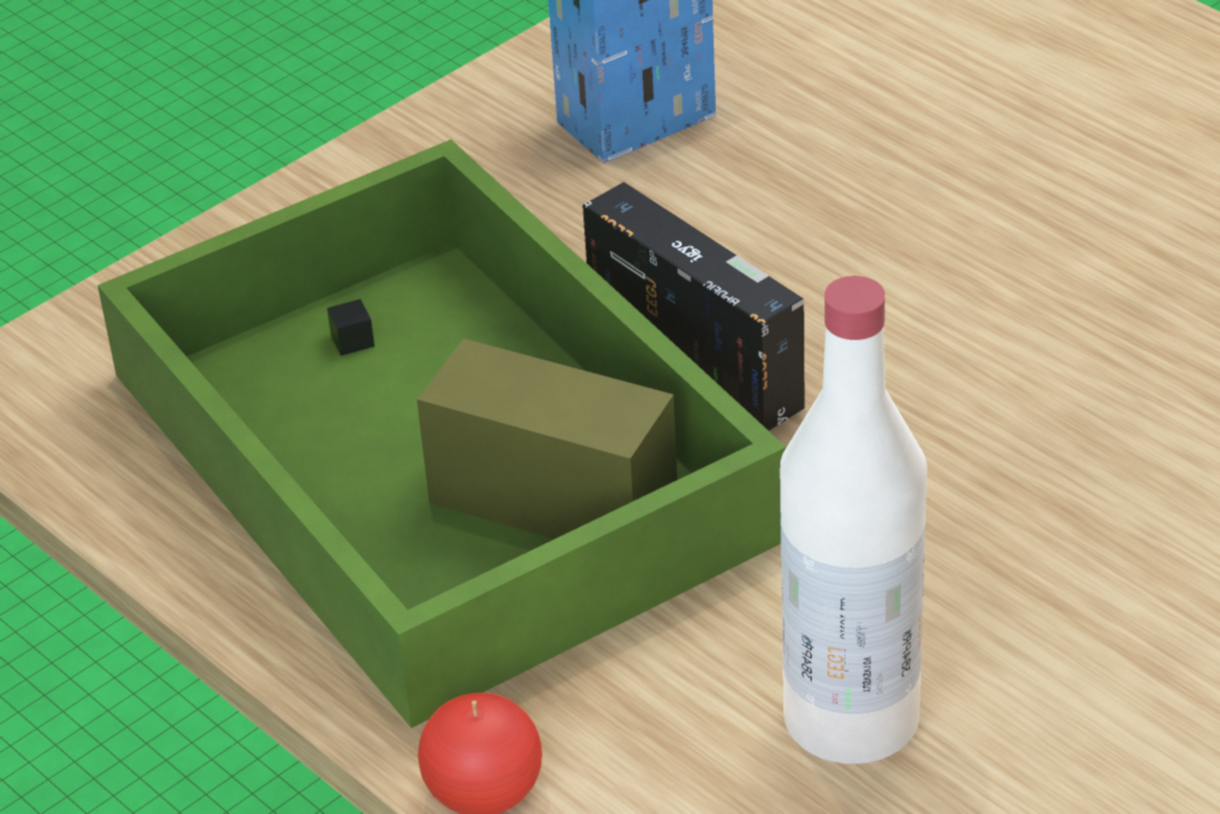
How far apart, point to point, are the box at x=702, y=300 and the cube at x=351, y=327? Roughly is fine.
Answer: 24 centimeters
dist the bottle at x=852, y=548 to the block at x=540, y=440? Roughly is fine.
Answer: 26 centimeters
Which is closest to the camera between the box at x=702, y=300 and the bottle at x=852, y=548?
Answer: The bottle
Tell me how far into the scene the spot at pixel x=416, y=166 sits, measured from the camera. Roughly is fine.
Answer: 194 centimeters
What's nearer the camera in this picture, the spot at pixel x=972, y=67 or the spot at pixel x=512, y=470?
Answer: The spot at pixel x=512, y=470
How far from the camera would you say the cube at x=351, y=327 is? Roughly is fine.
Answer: 190 centimeters
